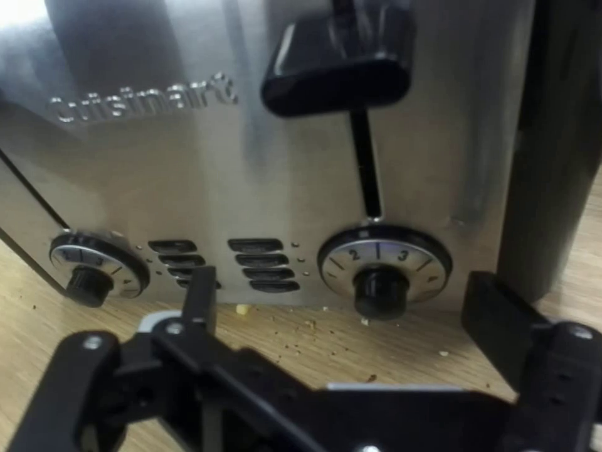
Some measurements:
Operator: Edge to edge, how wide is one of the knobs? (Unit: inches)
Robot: 0.8
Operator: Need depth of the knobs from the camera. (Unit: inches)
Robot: 6.7
